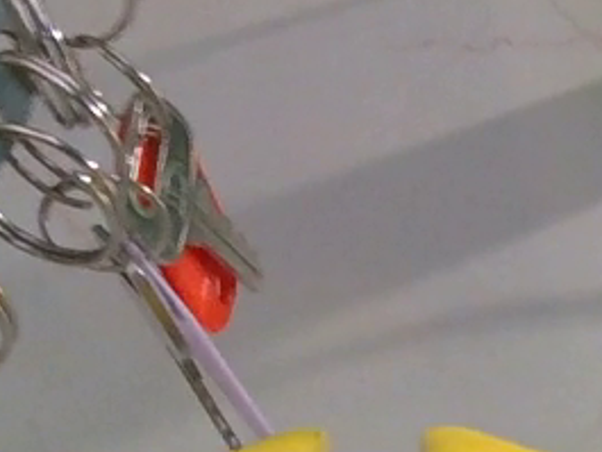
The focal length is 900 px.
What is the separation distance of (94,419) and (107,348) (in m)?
0.03

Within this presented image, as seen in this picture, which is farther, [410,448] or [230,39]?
[230,39]

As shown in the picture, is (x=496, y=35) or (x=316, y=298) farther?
(x=496, y=35)

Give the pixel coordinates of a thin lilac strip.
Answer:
[214, 360]

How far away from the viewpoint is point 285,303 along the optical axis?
14.18 inches

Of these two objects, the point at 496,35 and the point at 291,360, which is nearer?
the point at 291,360

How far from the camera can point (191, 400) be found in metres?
0.34

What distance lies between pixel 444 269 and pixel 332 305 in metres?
0.04

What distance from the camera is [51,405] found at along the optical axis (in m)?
0.36

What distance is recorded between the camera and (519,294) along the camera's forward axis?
0.33 meters

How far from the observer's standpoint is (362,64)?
0.45 meters

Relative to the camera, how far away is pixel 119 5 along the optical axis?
573 millimetres

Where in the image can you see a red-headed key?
[194, 255]

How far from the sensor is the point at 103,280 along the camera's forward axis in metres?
0.40

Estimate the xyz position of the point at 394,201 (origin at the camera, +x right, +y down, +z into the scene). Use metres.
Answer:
(0.040, -0.011, 0.380)

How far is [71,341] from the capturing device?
382mm

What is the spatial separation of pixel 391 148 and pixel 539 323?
11.8 centimetres

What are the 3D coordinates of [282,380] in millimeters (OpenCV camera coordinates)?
(-6, 56, 336)

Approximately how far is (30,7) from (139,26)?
0.46 metres
